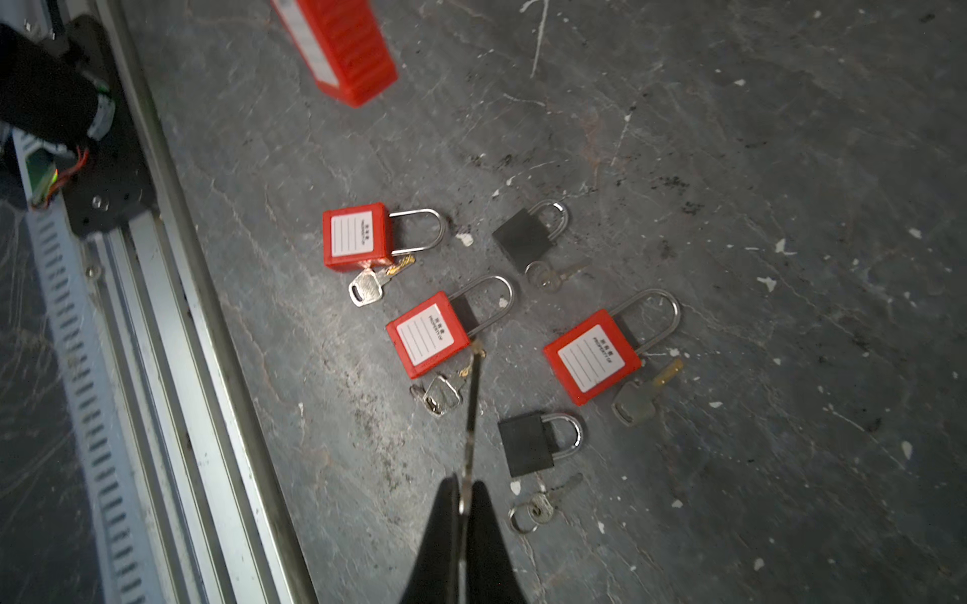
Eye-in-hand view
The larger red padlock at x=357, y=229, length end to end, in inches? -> Around 3.4in.
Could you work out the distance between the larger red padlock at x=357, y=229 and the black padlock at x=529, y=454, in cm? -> Around 17.9cm.
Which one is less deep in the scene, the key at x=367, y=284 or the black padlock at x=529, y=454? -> The black padlock.
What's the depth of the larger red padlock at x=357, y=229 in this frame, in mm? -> Around 236mm.
